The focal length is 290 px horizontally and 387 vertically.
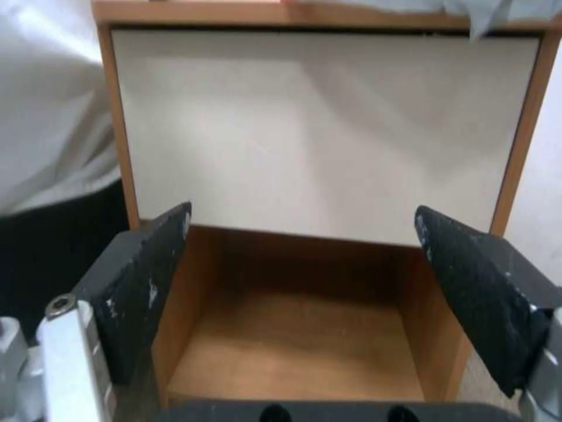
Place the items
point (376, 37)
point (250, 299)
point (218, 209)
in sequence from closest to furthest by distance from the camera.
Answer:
point (376, 37)
point (218, 209)
point (250, 299)

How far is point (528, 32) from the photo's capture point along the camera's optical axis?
20.2 centimetres

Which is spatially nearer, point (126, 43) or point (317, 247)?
point (126, 43)

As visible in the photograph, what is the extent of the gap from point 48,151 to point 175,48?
181 mm

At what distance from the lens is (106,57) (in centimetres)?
26.2

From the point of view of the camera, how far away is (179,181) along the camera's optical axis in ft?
0.946

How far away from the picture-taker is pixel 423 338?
41.2 centimetres

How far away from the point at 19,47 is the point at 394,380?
1.782 feet

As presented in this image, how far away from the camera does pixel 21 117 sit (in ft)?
0.931

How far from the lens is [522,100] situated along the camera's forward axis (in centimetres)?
21.8

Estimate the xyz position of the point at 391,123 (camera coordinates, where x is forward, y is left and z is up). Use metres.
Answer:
(0.235, -0.091, 0.054)

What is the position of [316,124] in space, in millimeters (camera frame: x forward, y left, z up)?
(245, -30, 56)

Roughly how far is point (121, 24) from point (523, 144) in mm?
344

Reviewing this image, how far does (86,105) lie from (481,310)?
1.327ft

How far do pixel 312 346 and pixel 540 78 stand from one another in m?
0.383

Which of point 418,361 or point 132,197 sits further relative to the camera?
point 418,361

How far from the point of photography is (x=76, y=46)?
334 millimetres

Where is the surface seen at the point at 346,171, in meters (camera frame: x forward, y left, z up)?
(0.254, -0.058, 0.027)

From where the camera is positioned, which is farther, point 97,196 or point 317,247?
point 317,247

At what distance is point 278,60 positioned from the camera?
0.766 feet

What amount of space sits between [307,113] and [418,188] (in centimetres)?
10.9

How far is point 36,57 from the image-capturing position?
291 mm

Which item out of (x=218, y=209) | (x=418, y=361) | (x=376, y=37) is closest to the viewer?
(x=376, y=37)
